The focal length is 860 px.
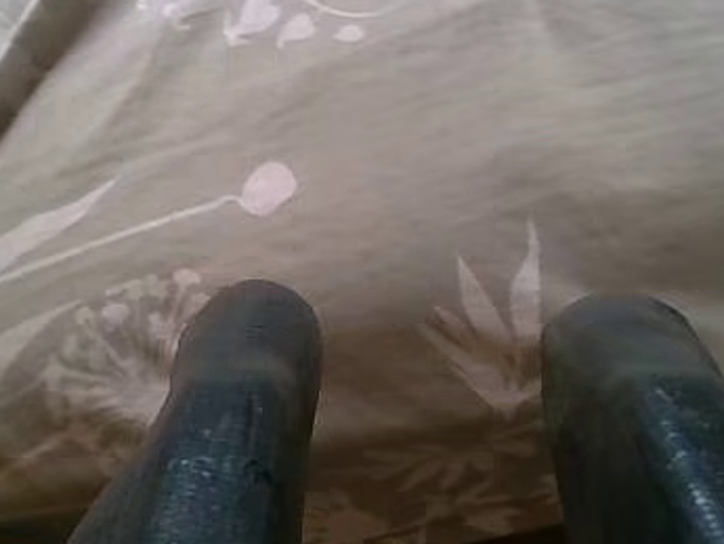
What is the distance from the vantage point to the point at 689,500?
6.3 centimetres

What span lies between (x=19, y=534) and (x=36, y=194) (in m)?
0.141

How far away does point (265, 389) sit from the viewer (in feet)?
0.237

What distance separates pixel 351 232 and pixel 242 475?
0.235 meters

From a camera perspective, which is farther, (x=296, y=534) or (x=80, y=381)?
(x=80, y=381)

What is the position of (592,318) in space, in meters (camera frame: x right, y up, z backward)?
(0.026, -0.005, -0.093)

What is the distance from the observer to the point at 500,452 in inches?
12.39

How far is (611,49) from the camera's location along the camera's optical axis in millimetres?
291

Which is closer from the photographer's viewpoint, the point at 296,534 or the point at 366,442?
the point at 296,534

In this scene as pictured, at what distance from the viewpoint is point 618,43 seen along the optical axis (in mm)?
291

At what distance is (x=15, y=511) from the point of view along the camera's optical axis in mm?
335

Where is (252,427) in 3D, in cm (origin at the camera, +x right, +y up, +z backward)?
(-0.9, -1.2, -6.7)

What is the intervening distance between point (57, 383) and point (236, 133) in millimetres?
115

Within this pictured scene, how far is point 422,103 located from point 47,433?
187 millimetres

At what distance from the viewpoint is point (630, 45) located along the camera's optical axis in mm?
289

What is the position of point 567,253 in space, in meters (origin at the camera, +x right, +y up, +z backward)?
(0.068, 0.006, -0.280)

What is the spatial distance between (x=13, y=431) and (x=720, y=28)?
0.965 ft

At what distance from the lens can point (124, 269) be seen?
0.314m

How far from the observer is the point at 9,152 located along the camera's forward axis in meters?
0.342

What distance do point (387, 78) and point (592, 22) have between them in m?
0.075

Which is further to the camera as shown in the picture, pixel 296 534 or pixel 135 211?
pixel 135 211
